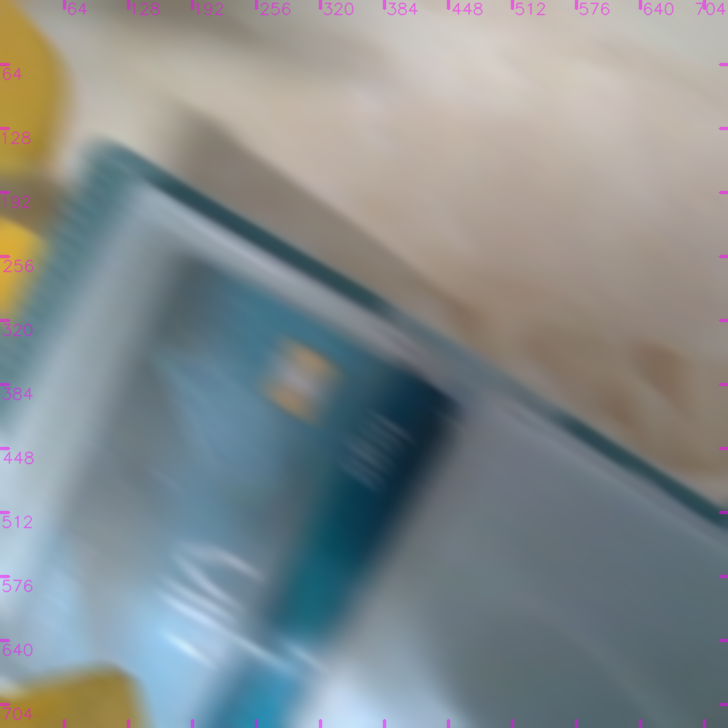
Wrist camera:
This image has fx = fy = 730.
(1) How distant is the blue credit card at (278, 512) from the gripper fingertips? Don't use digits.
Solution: five centimetres
